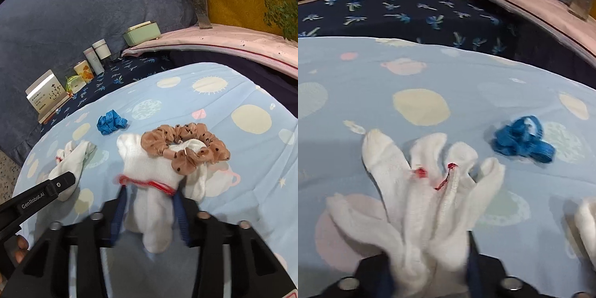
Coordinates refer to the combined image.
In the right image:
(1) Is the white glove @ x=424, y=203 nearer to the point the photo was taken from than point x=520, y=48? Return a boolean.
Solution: true
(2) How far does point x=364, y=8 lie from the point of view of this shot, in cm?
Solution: 44.0
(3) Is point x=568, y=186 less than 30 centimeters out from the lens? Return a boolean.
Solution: true
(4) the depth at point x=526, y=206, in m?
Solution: 0.158
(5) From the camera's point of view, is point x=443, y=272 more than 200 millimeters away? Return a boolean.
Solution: false
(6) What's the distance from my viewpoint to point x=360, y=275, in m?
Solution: 0.079
